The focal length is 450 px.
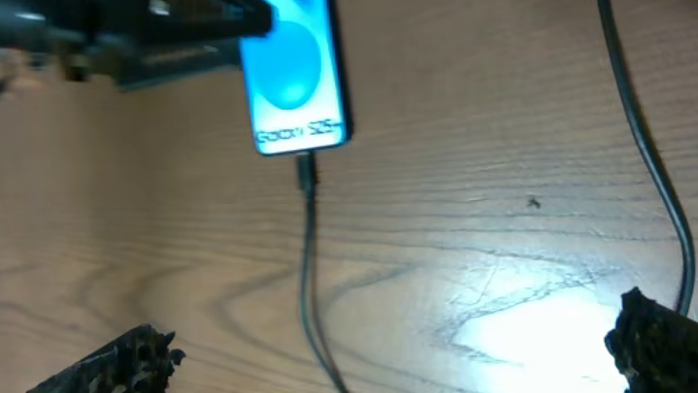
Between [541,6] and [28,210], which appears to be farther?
[28,210]

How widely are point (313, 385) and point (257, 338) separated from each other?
0.187 feet

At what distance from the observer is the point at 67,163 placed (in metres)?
0.452

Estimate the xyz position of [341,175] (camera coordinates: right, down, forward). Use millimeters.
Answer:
(-4, -13, 290)

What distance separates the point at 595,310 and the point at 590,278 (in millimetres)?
17

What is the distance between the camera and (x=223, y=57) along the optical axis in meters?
0.311

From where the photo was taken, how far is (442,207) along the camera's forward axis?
0.258 metres

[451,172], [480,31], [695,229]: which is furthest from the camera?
[451,172]

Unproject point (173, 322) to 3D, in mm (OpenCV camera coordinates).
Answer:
(-154, 112, 408)

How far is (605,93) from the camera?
0.205 meters

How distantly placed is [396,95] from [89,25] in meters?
0.155

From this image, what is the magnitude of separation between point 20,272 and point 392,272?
0.487 m

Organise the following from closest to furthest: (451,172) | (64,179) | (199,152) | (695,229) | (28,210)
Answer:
(695,229)
(451,172)
(199,152)
(64,179)
(28,210)

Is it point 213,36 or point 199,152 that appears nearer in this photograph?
point 213,36

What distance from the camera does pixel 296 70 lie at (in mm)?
283

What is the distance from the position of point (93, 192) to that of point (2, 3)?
0.871 feet

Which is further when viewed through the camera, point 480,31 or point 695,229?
point 480,31

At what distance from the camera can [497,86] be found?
0.230 metres

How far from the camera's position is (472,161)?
0.801 feet

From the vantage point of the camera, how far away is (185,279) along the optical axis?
0.389m

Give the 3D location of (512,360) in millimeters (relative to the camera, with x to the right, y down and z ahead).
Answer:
(93, 93, 251)

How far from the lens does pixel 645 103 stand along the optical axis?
0.198 m

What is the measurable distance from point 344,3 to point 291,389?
276 millimetres
